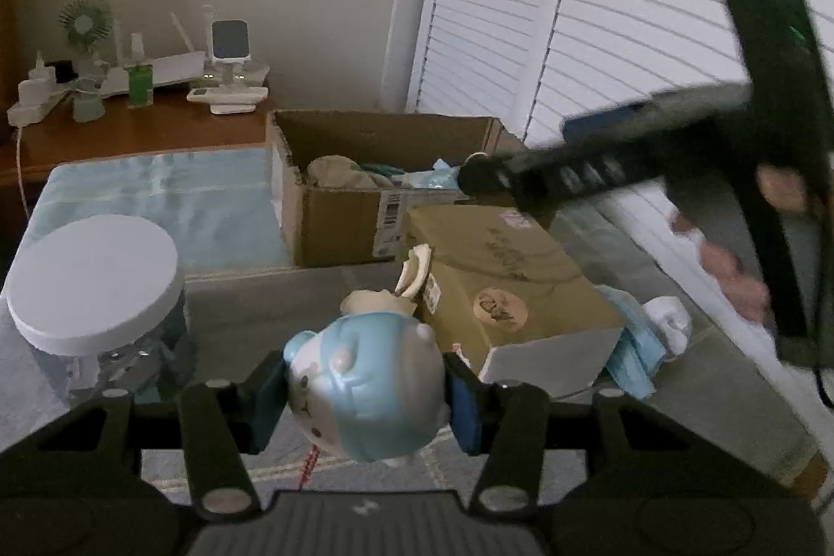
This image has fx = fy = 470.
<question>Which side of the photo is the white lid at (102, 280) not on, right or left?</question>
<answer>right</answer>
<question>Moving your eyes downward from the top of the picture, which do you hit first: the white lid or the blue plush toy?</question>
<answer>the white lid</answer>
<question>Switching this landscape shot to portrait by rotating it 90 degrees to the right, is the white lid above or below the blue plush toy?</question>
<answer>above</answer>
